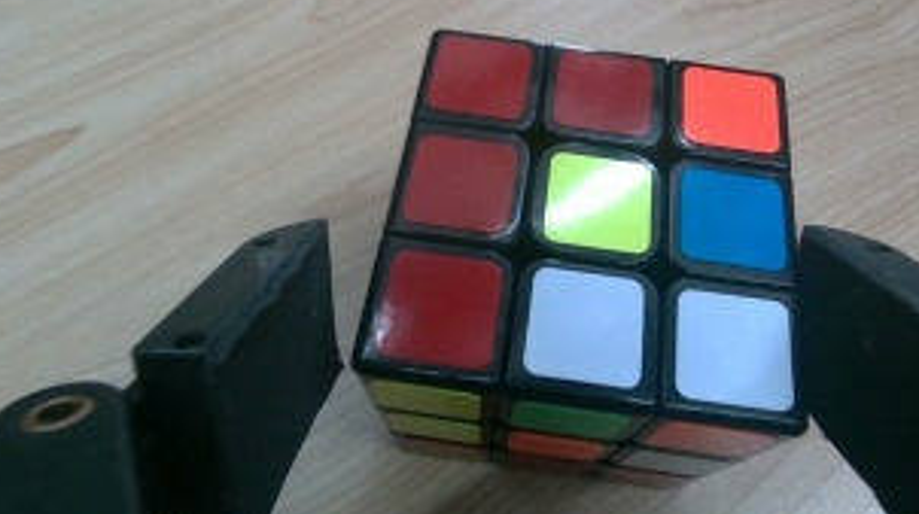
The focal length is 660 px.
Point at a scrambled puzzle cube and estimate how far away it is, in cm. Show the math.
Position in the image: (576, 342)
Opposite edges: (384, 235), (789, 289)
Size in the image = √((789 - 384)² + (289 - 235)²) = 409 px
Actual size ≈ 5.0 cm
Depth = focal length × actual size / size in the image = 660 × 5.0 / 409 = 8.1 cm
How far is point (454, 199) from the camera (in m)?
0.083
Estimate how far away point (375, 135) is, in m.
0.163
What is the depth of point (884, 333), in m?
0.077
